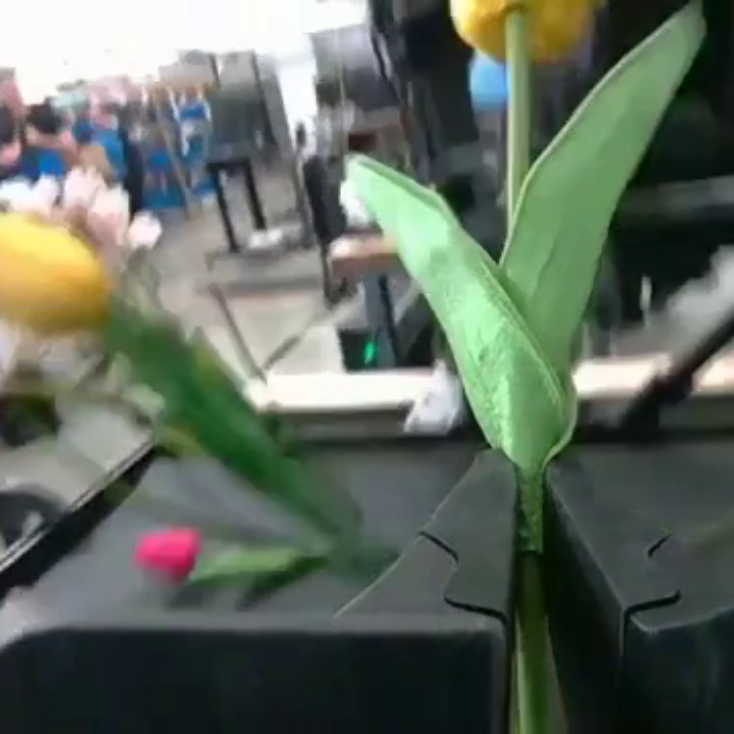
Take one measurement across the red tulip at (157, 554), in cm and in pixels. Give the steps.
Real size: about 4.6 cm
Opposite edges: (135, 554), (198, 554)
Size in pixels = 198 - 135 = 63 px
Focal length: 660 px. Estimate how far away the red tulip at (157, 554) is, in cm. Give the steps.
Depth = focal length * real size / size in pixels = 660 * 4.6 / 63 = 48.2 cm
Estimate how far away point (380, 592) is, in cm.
6.3
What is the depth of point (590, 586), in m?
0.070
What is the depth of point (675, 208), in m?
0.224
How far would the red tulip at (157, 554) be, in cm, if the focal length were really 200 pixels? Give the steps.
Depth = focal length * real size / size in pixels = 200 * 4.6 / 63 = 14.6 cm
